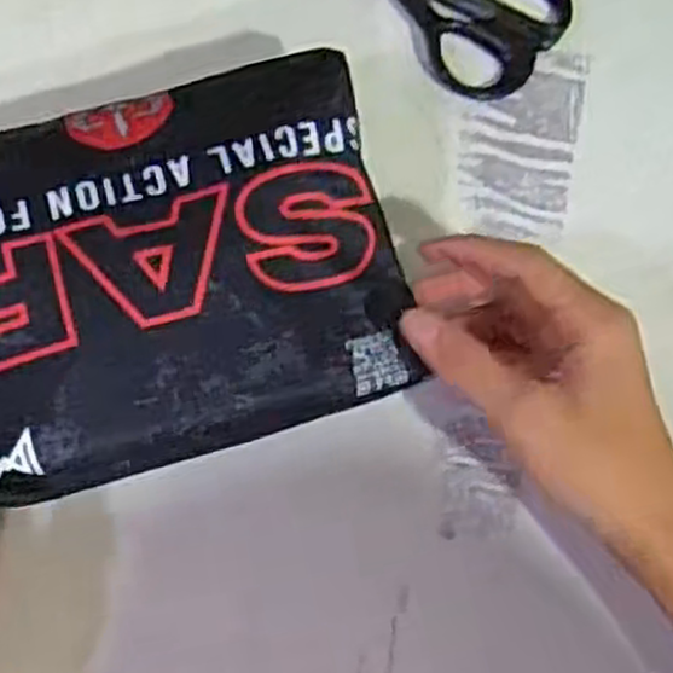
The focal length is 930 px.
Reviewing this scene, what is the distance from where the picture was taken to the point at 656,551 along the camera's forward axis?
0.37m

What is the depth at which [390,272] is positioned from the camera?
16.46 inches

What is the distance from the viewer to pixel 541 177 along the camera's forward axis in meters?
0.49

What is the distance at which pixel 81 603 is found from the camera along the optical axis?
0.39 m

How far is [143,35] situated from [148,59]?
14 millimetres

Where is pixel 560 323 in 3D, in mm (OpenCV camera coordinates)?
(85, -3, 393)

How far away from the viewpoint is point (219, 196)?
1.267ft

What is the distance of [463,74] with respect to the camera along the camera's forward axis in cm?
49.8

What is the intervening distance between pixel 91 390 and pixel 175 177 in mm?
96

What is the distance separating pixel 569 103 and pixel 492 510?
209 millimetres

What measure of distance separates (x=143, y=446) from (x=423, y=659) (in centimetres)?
15.8

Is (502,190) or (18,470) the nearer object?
(18,470)

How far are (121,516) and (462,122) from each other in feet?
0.84

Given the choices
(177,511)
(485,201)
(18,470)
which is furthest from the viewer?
(485,201)

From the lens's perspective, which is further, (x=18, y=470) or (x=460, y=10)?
(x=460, y=10)

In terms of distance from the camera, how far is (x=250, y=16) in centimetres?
48.8

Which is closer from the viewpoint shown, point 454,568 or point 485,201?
point 454,568

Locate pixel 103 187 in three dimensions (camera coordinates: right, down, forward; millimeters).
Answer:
(-98, -61, 385)

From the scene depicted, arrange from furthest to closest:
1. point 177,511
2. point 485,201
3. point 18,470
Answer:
1. point 485,201
2. point 177,511
3. point 18,470

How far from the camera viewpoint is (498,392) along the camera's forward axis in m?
0.39

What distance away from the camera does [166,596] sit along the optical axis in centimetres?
39.6

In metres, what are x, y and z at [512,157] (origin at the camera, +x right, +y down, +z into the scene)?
(0.082, -0.085, 0.491)

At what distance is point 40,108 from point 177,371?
0.18m
